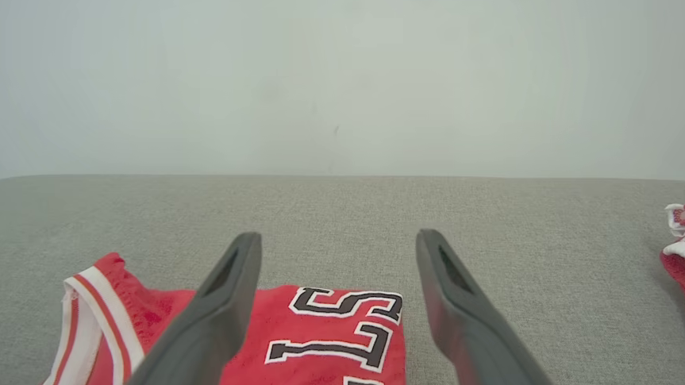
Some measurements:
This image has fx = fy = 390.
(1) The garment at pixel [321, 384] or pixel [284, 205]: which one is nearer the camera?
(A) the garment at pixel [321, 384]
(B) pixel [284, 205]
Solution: A
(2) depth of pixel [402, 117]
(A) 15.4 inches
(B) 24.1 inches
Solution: B
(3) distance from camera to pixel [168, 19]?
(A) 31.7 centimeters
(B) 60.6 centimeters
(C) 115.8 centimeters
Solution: B
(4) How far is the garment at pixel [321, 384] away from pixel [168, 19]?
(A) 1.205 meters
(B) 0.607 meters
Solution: B
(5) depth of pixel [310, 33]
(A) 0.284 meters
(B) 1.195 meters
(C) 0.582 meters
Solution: C
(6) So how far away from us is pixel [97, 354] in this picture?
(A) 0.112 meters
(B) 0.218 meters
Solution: B
